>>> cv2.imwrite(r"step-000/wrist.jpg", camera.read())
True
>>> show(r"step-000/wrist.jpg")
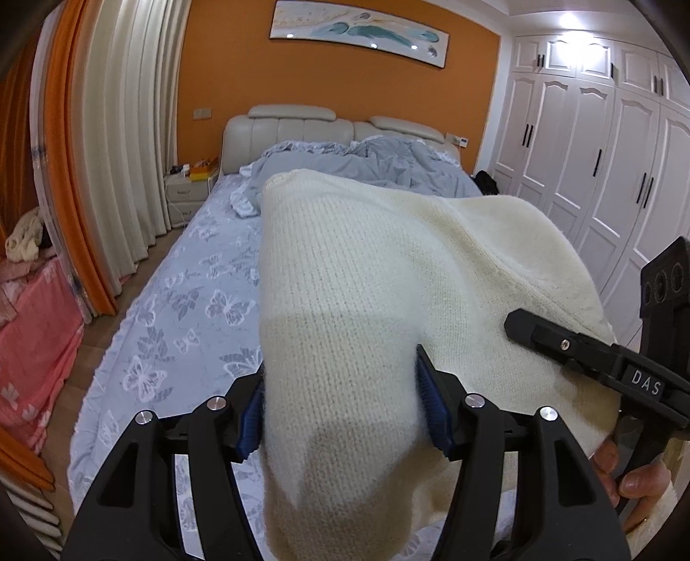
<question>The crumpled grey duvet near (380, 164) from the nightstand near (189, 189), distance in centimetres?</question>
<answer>roughly 132.4cm</answer>
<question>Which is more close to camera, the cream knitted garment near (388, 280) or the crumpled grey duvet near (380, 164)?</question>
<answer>the cream knitted garment</answer>
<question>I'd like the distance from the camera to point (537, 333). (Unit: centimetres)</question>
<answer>roughly 11.9cm</answer>
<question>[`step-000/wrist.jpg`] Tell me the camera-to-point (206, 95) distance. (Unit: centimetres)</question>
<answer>roughly 150.5cm</answer>
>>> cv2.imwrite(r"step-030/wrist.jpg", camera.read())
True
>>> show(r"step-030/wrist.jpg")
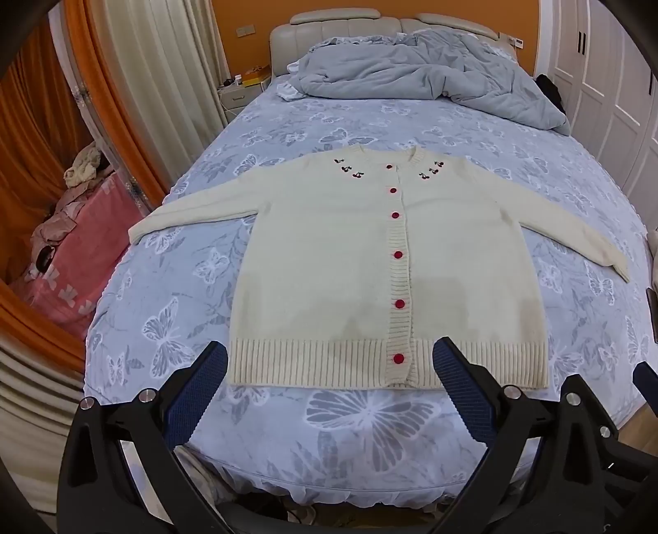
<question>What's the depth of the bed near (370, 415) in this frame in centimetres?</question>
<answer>roughly 25.6cm</answer>
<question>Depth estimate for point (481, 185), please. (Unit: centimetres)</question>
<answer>roughly 47.4cm</answer>
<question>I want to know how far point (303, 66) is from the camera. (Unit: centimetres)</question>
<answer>roughly 105.8cm</answer>
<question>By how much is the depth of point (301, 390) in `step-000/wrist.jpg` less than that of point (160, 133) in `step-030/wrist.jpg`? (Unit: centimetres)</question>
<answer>99.7cm</answer>
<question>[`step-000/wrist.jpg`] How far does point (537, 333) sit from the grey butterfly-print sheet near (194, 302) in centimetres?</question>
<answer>roughly 70.3cm</answer>
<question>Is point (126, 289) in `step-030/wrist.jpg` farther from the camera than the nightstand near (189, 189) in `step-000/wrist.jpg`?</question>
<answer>no</answer>
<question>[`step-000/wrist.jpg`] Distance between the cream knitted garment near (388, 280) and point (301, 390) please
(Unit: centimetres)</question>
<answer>roughly 5.9cm</answer>
